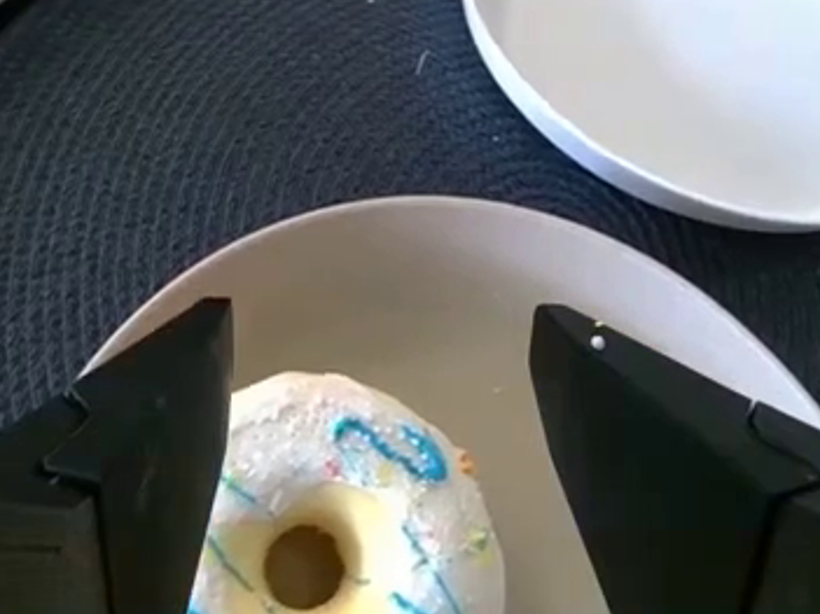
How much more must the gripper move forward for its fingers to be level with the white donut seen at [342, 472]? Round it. Approximately 4 centimeters.
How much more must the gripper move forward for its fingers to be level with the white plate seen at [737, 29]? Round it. Approximately 19 centimeters.
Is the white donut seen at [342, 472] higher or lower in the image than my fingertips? In the image, the white donut seen at [342, 472] appears lower than the fingertips.
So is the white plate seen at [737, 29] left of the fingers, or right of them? Confirmed: right.
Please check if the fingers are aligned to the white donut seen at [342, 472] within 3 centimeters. Nope
